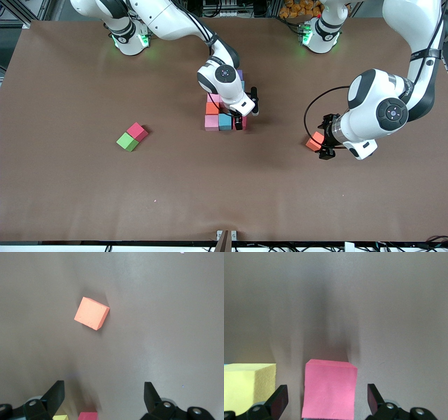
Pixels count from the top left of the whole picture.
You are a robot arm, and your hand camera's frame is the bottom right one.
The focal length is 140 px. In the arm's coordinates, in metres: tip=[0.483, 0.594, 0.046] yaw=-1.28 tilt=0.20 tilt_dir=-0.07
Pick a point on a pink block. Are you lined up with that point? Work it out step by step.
Pink block: pixel (329, 388)
Where the gripper would land: (327, 385)
Gap right in the picture ~ 0.001 m
Gap up in the picture ~ 0.001 m
Picture right, in the arm's axes = (cos(yaw), sin(yaw)) = (cos(-1.28), sin(-1.28)) = (0.287, -0.958)
Picture up, in the arm's axes = (-sin(yaw), cos(yaw)) = (0.958, 0.287)
Move = gap right * picture right + gap up * picture up = 0.001 * (0.287, -0.958) + 0.001 * (0.958, 0.287) = (0.001, -0.001) m
Goal = tip + move = (0.483, 0.594) + (0.001, -0.001) = (0.484, 0.593) m
Distance to move = sqrt(0.001**2 + (-0.001)**2) = 0.001 m
Lined up (within 0.02 m)? 0.001 < 0.02, so yes
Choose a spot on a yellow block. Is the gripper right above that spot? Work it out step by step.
Yellow block: pixel (249, 387)
Where the gripper would land: (327, 385)
Gap right in the picture ~ -0.085 m
Gap up in the picture ~ 0.005 m
Picture right, in the arm's axes = (cos(yaw), sin(yaw)) = (cos(-1.28), sin(-1.28)) = (0.287, -0.958)
Picture up, in the arm's axes = (-sin(yaw), cos(yaw)) = (0.958, 0.287)
Move = gap right * picture right + gap up * picture up = -0.085 * (0.287, -0.958) + 0.005 * (0.958, 0.287) = (-0.020, 0.083) m
Goal = tip + move = (0.483, 0.594) + (-0.020, 0.083) = (0.463, 0.677) m
Distance to move = sqrt((-0.020)**2 + 0.083**2) = 0.085 m
Lined up (within 0.02 m)? 0.085 >= 0.02, so no
